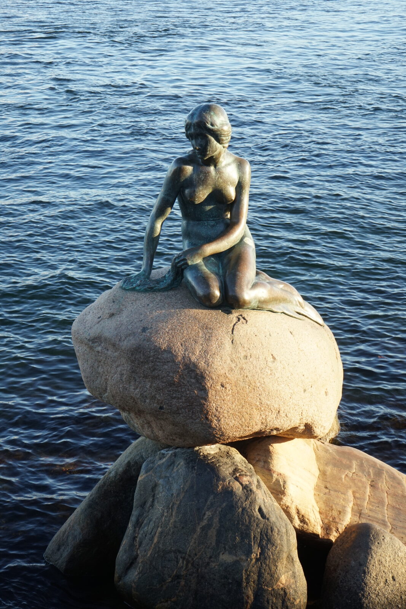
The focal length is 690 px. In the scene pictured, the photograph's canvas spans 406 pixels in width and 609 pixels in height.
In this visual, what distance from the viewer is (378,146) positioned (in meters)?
21.6

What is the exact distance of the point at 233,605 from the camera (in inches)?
267

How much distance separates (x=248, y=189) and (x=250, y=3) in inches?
1611

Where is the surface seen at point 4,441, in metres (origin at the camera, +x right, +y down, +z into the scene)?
(-2.99, 2.07, 10.42)

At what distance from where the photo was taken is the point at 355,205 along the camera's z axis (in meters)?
18.0

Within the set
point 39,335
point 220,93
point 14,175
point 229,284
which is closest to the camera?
point 229,284

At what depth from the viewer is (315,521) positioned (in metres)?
7.81

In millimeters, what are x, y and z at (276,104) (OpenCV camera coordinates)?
(2684, -7270, 25094)

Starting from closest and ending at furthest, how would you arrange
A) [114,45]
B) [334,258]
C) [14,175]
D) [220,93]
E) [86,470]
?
1. [86,470]
2. [334,258]
3. [14,175]
4. [220,93]
5. [114,45]

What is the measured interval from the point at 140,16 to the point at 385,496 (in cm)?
3620

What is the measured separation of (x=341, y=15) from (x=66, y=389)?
3562 centimetres

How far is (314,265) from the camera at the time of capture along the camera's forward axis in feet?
50.9

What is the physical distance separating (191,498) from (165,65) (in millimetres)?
25605

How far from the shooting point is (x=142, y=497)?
7.54 meters

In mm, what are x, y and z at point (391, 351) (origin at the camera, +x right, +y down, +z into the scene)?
(3471, 859, 12719)

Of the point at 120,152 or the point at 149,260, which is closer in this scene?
the point at 149,260

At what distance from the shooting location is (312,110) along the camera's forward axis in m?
24.5

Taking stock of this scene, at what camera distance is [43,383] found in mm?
11836

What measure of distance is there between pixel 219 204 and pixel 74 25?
104 ft

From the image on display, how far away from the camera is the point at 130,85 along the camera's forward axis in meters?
26.7

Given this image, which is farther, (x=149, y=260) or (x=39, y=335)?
(x=39, y=335)

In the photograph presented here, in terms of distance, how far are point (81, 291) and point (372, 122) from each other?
13773mm

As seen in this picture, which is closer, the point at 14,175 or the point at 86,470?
the point at 86,470
